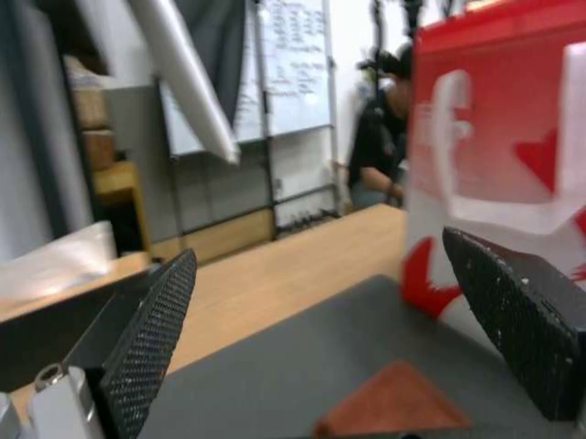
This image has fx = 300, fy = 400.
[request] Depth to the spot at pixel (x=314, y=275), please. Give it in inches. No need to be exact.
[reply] 21 in
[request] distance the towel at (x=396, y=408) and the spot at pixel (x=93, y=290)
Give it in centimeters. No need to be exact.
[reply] 43 cm
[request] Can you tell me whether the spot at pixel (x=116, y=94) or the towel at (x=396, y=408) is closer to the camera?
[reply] the towel at (x=396, y=408)
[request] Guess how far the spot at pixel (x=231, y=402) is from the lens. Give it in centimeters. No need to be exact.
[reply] 32 cm
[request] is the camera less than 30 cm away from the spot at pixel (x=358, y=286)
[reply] no
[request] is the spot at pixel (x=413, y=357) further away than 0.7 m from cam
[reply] no
